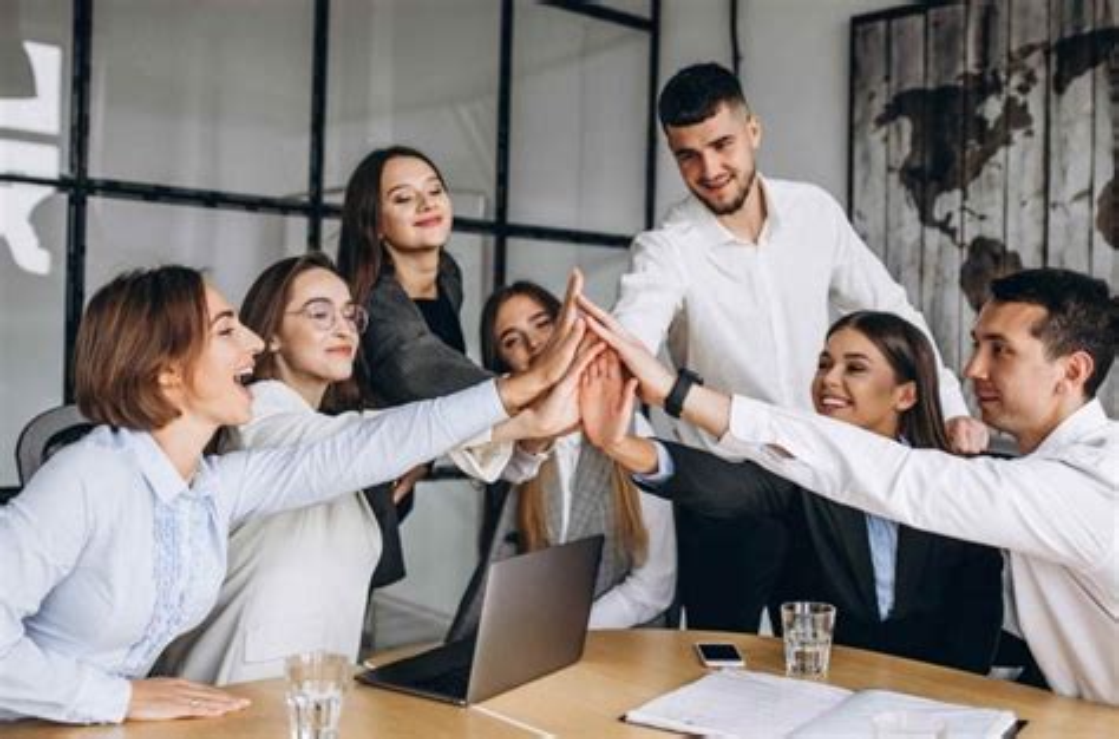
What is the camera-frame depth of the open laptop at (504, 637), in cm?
164.3
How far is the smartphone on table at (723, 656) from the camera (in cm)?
178.6
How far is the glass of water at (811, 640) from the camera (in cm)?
172.8
